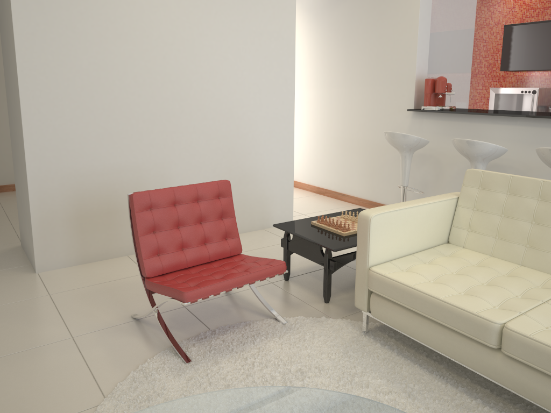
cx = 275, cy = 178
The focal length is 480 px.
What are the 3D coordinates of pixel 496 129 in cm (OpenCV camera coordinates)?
(202, -44, 434)

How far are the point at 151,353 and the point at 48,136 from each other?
1912mm

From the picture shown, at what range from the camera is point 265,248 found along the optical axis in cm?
430

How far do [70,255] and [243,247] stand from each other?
4.75ft

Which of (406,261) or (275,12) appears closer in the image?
(406,261)

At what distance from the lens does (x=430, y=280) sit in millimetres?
2520

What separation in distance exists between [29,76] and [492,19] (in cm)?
679

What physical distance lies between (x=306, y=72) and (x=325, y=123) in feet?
2.57

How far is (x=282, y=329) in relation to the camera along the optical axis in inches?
112

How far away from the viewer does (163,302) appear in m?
2.61

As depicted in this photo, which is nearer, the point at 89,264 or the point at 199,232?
the point at 199,232

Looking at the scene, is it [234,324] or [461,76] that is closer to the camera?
[234,324]

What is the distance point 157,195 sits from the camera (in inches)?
113

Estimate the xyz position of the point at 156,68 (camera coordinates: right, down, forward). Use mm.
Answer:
(-995, -922, 3978)

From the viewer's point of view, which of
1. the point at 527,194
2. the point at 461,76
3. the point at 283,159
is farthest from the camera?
the point at 461,76

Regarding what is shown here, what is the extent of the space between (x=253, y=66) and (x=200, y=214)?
198cm

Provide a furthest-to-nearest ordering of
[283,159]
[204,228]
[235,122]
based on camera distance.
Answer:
[283,159] > [235,122] > [204,228]

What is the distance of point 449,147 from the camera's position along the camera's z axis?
4.76m

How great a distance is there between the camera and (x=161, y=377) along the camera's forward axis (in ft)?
7.74

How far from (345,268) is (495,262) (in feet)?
4.39

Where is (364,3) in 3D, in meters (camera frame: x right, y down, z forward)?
(1.02, -2.02, 5.49)

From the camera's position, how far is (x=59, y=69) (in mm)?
3559

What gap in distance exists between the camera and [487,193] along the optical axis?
2.91 m
